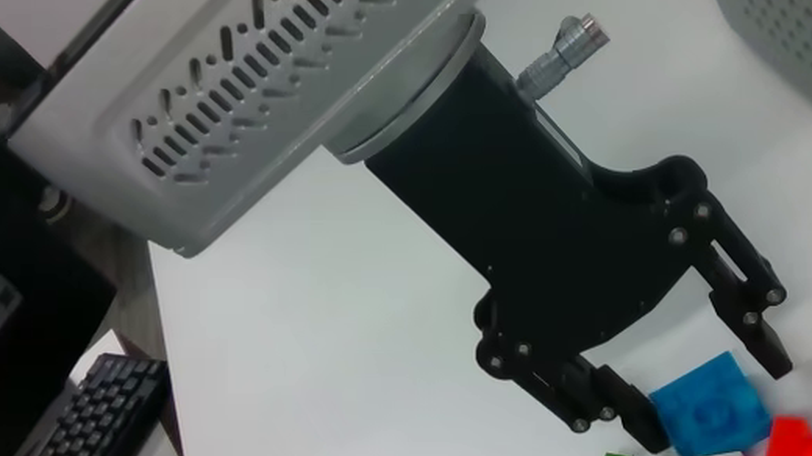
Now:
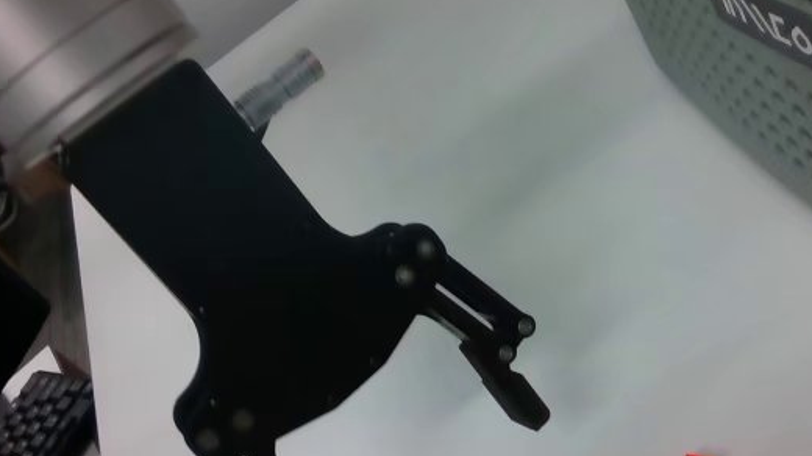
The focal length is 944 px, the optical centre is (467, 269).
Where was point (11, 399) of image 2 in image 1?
[78, 381]
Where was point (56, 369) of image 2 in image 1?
[121, 351]
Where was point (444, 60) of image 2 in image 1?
[505, 31]
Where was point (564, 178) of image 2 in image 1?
[635, 145]
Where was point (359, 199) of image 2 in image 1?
hidden
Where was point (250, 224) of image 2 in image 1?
moved
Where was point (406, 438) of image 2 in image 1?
[484, 406]
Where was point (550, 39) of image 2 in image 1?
[614, 7]
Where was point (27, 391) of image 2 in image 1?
[93, 373]
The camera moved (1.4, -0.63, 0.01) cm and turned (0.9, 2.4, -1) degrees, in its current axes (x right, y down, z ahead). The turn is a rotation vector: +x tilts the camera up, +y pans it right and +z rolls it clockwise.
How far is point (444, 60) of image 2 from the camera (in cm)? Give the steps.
Match in image 1: (505, 31)
Lens distortion: small
Without the rotation = (505, 31) rotated by (-0.9, -2.4, 1) degrees = (469, 47)
Parallax in x = 469 - 444 = 25 px
Pixels from centre = 469 - 467 = 2 px
Depth = (focal length * move right - pixels from centre * move ahead) / parallax = (944 * 1.4 - 2 * 0.01) / 25 = (1321.6 - 0.02) / 25 = 1321.58 / 25 = 52.9 cm
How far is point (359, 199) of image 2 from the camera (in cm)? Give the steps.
Match in image 1: hidden, so can't triangulate
Estimated depth ≈ 49.5 cm
